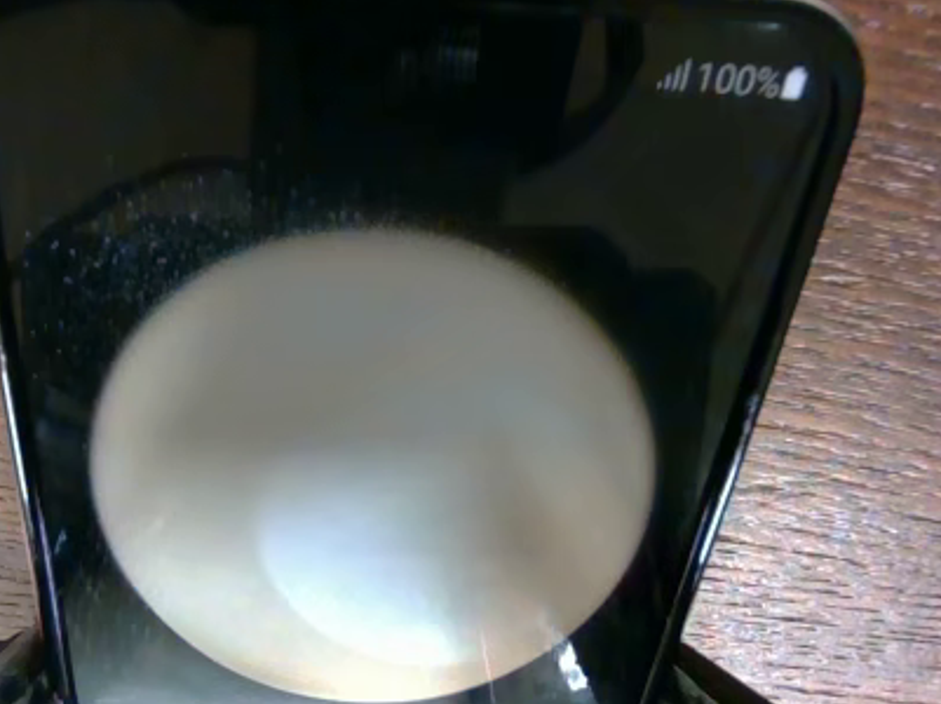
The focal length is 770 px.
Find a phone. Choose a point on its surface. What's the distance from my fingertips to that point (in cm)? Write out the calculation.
Where the fingertips would meet: pixel (357, 679), depth ≈ 9.5 cm
Phone: pixel (364, 339), depth ≈ 6.3 cm
Ahead = object depth − fingertip depth = 6.3 − 9.5 = -3.2 cm
Right of the fingertips ≈ 0.1 cm
Down from the fingertips ≈ -3.9 cm
Distance = √(ahead² + right² + down²) = √((-3.2)² + 0.1² + (-3.9)²) = 5.0 cm
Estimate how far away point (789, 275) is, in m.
0.066
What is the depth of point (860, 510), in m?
0.085
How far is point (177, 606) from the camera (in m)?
0.075
